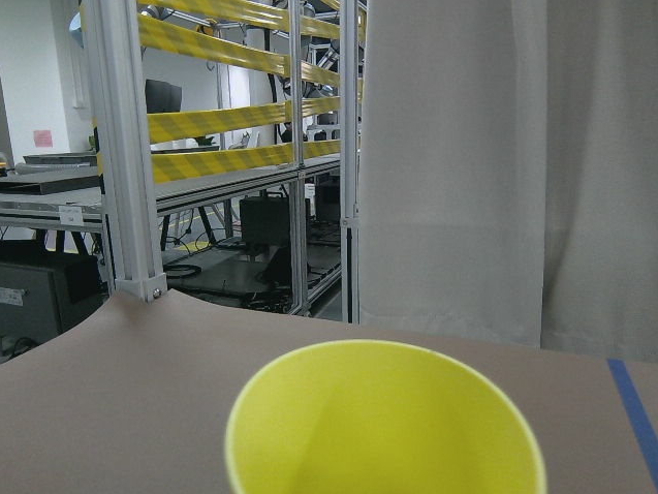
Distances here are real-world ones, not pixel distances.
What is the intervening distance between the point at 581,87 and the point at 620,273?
0.23 m

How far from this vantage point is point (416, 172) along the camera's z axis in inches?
25.17

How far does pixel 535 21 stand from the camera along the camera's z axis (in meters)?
0.55

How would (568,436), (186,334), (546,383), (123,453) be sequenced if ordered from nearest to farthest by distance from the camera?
(568,436)
(123,453)
(546,383)
(186,334)

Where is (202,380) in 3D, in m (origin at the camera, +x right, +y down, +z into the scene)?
(-0.111, 0.118, 0.424)

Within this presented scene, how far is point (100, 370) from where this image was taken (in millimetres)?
459

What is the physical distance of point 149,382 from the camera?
42.9cm

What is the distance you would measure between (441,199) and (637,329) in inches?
11.41

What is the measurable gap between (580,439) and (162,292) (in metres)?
0.50

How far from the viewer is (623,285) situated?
59.3cm

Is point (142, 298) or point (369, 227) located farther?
point (369, 227)

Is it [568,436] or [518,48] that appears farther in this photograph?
[518,48]

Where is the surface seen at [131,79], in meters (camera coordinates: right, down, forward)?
(-0.227, -0.193, 0.551)

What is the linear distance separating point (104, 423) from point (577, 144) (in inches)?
22.72

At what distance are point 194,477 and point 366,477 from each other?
19.2cm

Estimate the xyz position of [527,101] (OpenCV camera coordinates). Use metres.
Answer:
(0.237, -0.174, 0.574)

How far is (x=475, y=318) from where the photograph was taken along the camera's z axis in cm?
65.4

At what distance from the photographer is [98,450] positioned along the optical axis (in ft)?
1.14

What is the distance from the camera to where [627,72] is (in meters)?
0.54

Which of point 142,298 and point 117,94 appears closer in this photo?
point 117,94

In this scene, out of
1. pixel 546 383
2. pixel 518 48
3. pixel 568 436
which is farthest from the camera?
pixel 518 48

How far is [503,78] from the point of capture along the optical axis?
579mm

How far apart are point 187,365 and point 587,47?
55.5 cm
